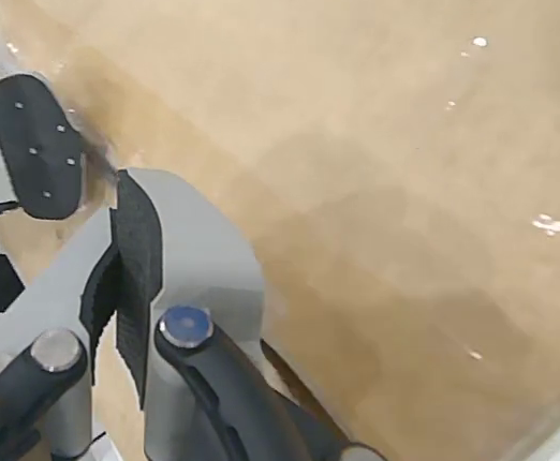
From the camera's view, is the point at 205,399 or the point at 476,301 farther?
the point at 476,301

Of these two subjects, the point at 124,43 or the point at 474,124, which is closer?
the point at 474,124

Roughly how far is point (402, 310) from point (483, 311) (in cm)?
1.7

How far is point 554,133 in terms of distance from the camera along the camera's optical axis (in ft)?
0.387

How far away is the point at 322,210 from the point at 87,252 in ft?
0.217

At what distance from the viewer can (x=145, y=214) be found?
99mm

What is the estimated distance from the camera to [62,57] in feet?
0.707

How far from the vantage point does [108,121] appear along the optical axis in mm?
195

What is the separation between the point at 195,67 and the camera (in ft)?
0.564

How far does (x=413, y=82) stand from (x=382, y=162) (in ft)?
0.068

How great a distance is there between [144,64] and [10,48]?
0.363ft

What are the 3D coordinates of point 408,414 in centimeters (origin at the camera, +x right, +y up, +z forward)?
(2.7, -4.1, 13.1)

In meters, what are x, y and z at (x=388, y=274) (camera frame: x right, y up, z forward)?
(0.024, -0.011, 0.135)

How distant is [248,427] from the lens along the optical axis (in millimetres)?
71

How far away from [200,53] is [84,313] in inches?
4.37

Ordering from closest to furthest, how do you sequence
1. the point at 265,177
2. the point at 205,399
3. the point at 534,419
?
the point at 205,399 → the point at 534,419 → the point at 265,177

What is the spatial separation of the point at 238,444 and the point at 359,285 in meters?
0.073

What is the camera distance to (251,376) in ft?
0.255

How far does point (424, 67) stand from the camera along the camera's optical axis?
13.2cm

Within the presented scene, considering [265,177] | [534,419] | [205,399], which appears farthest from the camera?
[265,177]

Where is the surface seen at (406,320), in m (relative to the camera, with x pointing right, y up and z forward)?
(0.027, -0.021, 0.132)

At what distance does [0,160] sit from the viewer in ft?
0.601

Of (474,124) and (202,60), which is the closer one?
(474,124)
